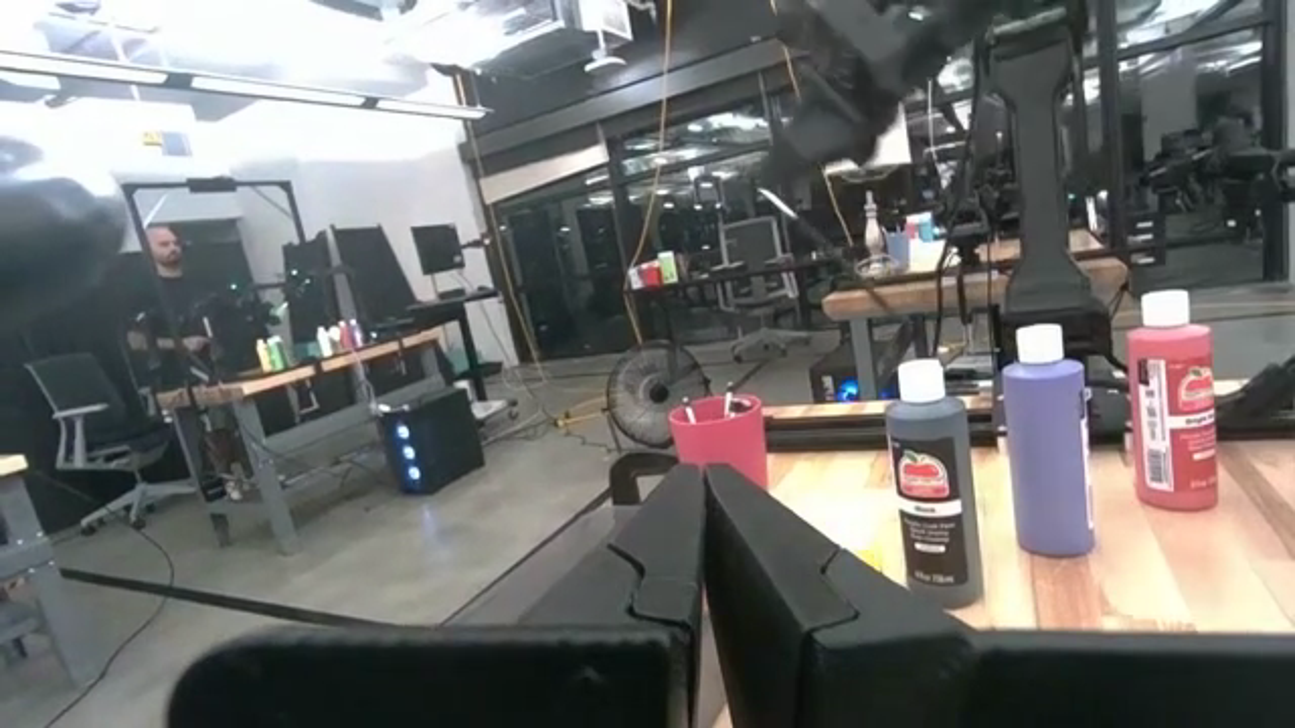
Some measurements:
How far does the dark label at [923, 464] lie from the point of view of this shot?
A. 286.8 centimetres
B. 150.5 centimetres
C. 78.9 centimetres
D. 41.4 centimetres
D.

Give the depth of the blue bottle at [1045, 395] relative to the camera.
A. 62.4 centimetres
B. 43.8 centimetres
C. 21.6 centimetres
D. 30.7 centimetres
B.

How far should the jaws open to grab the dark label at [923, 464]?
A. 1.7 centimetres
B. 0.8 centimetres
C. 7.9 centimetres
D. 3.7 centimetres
D.

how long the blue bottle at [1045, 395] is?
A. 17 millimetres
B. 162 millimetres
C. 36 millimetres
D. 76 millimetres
B.

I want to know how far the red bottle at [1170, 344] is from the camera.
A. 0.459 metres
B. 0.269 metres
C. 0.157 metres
A.

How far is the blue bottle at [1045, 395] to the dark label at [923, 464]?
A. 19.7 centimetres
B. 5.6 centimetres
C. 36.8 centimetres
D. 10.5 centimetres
D.

